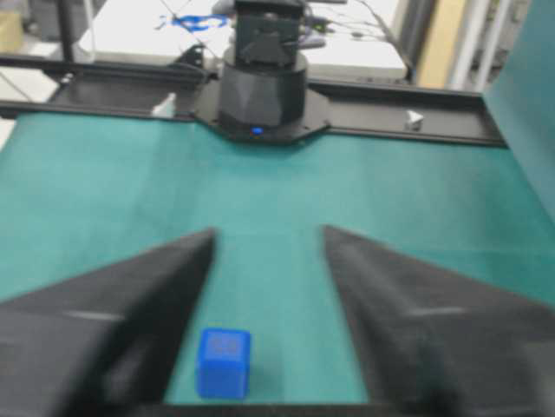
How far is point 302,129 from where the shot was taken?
2.478ft

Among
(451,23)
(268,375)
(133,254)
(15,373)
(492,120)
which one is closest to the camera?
(15,373)

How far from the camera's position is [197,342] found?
475mm

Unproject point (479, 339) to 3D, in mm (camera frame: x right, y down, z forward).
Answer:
(29, 17, 80)

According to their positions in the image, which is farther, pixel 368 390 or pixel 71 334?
pixel 368 390

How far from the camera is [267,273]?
555 mm

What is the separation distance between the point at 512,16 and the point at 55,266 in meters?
2.06

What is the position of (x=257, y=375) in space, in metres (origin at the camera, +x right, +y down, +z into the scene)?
(-0.012, 0.128, 0.455)

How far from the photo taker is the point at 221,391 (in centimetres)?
42.3

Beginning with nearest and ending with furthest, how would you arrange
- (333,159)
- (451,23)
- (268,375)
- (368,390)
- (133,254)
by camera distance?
(368,390) < (268,375) < (133,254) < (333,159) < (451,23)

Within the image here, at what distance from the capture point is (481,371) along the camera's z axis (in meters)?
0.08

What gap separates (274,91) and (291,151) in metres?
0.08

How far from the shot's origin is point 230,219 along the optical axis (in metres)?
0.62

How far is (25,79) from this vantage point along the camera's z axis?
0.86m

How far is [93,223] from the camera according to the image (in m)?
0.58

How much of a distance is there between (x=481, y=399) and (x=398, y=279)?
3.0 cm

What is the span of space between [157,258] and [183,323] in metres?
0.03

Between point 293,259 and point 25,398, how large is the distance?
0.50 meters

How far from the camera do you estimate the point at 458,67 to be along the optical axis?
2.09m

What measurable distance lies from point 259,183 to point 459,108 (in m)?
0.40

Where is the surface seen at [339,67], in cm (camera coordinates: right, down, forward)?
(12.4, -27.9, 105.2)

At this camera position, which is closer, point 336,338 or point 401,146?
point 336,338

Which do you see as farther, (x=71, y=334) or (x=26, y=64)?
(x=26, y=64)
